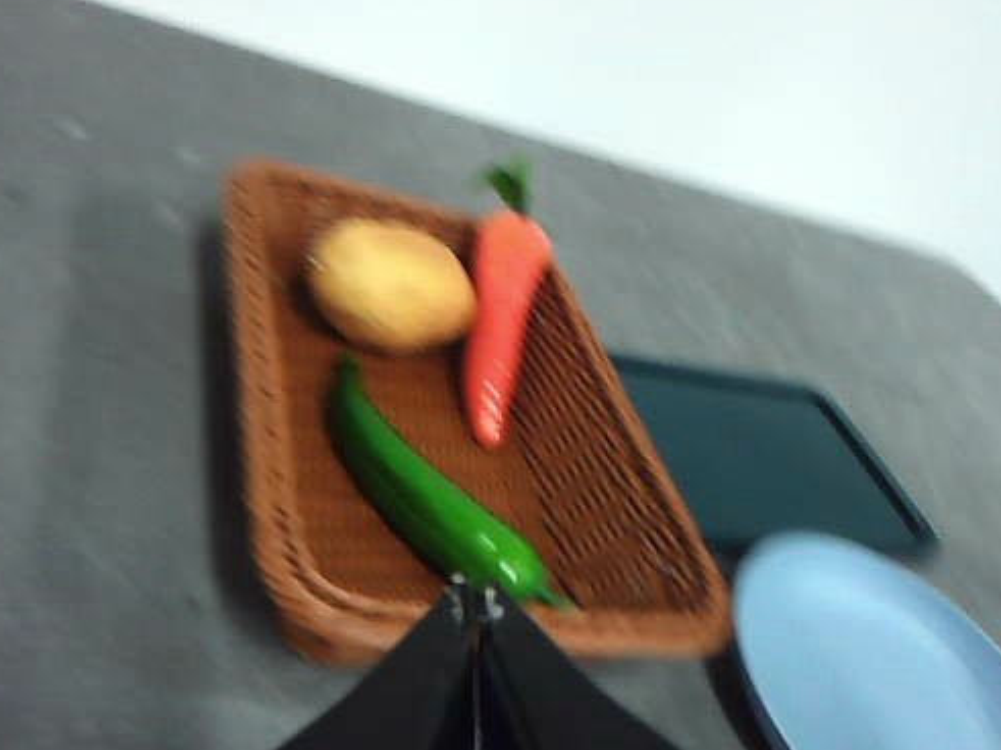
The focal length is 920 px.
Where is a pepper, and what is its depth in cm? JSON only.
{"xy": [427, 498], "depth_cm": 37.9}
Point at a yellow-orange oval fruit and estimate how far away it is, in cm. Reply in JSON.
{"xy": [390, 284], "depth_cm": 44.1}
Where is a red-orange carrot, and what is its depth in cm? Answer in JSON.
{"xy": [498, 320], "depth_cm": 47.5}
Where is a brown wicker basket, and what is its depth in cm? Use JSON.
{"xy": [280, 526], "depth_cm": 30.7}
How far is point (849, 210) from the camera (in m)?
1.011
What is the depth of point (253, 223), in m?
0.426
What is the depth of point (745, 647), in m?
0.447
